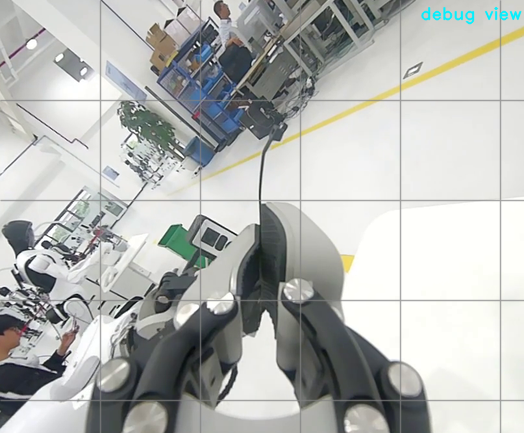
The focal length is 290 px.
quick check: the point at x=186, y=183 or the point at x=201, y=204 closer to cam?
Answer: the point at x=201, y=204
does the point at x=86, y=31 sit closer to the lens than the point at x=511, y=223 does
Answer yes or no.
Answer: no
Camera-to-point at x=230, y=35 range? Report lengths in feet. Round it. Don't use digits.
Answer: fourteen feet
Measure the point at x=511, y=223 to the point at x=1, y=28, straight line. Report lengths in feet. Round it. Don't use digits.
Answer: twenty-six feet
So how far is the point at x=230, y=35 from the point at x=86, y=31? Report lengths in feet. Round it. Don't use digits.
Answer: seven feet
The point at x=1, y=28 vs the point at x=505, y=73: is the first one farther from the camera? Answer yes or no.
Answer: yes
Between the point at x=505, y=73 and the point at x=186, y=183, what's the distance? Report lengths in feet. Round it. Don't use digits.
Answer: sixteen feet
